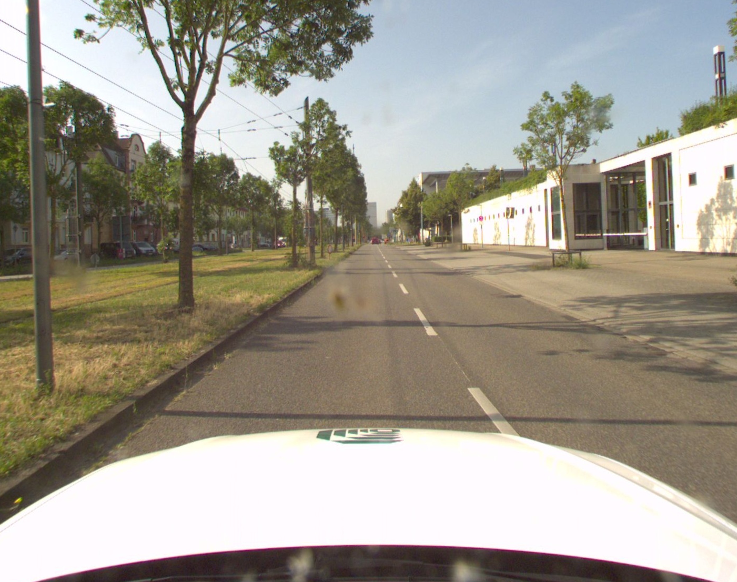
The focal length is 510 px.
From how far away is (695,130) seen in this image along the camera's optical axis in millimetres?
22999

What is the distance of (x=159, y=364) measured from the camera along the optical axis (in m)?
5.49

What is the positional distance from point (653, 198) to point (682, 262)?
9.06 m

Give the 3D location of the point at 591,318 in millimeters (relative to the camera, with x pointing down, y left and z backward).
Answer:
(452, -3949, -9328)

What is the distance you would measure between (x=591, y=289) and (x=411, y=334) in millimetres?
7211

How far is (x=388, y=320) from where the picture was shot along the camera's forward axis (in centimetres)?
928

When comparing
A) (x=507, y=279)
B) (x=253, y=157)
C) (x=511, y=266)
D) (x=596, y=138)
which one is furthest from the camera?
(x=253, y=157)

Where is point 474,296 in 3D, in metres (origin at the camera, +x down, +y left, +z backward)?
(0.10, -2.60, -12.77)

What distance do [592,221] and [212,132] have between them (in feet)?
78.3

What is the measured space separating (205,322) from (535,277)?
1221 centimetres

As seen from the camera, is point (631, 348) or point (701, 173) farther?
point (701, 173)

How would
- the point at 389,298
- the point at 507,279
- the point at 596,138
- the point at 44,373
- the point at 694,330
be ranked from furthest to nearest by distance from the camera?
1. the point at 596,138
2. the point at 507,279
3. the point at 389,298
4. the point at 694,330
5. the point at 44,373

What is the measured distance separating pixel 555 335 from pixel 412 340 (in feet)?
7.41

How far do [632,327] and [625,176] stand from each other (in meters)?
34.2

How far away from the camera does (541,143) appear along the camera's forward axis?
2265 cm

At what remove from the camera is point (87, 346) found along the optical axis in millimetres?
6403

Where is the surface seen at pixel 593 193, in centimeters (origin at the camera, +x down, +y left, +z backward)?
(-770, -1770, -4036)

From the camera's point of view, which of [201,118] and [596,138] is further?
[596,138]

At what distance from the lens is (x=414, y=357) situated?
6.56 meters

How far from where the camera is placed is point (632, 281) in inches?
566

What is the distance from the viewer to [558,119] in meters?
20.0

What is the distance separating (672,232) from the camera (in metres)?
26.0

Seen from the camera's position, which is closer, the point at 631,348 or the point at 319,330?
the point at 631,348
